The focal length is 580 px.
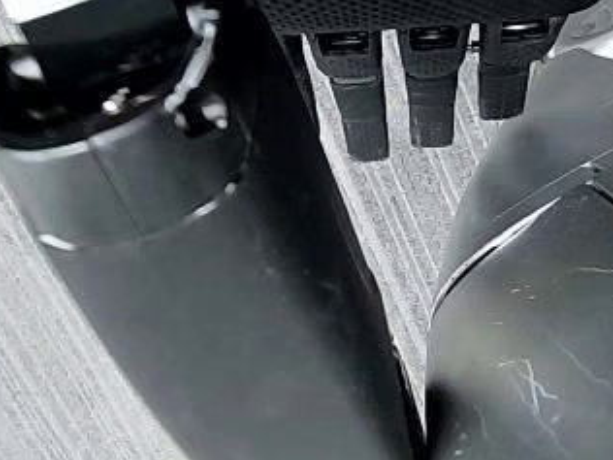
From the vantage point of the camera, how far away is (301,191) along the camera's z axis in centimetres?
6.9

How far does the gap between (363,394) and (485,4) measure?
0.186ft

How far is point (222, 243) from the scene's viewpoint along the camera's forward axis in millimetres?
65

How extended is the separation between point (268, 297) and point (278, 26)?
0.04 meters

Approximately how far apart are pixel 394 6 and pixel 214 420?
0.06 meters

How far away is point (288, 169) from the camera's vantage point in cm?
6.7

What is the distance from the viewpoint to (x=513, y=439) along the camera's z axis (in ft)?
0.27

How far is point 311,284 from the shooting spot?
0.07m

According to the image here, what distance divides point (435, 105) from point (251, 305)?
0.11m

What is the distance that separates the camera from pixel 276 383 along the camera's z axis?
0.247 ft

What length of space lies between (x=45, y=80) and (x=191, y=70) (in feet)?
0.05

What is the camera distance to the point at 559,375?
0.08 meters

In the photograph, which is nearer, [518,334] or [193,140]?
[193,140]

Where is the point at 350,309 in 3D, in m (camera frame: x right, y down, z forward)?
(0.006, 0.010, 0.076)

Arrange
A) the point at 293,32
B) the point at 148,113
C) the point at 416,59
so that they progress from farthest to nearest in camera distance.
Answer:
the point at 416,59
the point at 293,32
the point at 148,113

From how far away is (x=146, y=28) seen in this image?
59mm

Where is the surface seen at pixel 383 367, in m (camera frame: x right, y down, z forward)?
(0.011, 0.020, 0.082)

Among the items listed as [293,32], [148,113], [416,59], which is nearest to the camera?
[148,113]

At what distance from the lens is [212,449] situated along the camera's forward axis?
8.2 cm

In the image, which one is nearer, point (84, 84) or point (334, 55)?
point (84, 84)

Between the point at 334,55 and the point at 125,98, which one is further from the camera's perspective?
the point at 334,55

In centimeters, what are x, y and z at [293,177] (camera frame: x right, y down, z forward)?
(-0.1, -0.6, 6.8)

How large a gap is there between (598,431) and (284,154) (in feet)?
0.17
